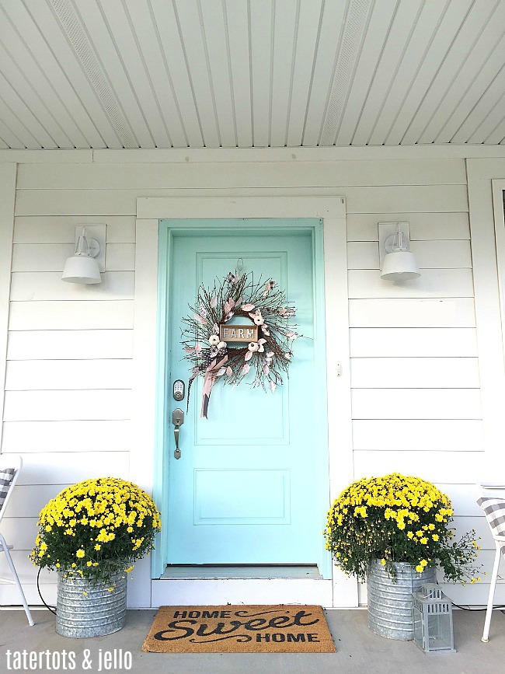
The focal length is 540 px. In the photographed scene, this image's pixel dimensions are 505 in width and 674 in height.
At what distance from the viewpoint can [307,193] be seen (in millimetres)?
3141

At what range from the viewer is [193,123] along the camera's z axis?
2.91 meters

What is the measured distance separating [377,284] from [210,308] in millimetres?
977

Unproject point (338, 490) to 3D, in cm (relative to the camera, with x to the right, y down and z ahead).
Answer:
(46, 83, 290)

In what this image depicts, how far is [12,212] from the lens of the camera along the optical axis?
3.14m

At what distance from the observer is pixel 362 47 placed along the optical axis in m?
2.30

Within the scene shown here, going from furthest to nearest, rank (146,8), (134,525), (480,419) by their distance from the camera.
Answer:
(480,419), (134,525), (146,8)

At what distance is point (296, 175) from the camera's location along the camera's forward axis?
3.15m

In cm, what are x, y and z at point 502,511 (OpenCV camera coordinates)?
(115, 80, 247)

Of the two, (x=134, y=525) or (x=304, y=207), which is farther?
(x=304, y=207)

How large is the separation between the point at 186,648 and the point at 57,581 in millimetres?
775

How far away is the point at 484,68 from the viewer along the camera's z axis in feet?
8.03

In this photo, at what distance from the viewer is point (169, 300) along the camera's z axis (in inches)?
125

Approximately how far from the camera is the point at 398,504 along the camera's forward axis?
2457 mm

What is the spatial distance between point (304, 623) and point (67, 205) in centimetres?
260

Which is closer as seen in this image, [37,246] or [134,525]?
[134,525]

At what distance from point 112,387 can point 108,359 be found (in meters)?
0.16

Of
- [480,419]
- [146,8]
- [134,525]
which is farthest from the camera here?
[480,419]

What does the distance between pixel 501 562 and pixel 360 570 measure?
0.88m

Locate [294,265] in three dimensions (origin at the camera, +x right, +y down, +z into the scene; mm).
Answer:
(250, -430, 3232)

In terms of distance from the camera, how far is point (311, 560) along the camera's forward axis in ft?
9.92

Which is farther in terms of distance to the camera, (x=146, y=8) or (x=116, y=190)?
(x=116, y=190)

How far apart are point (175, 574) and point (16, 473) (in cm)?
100
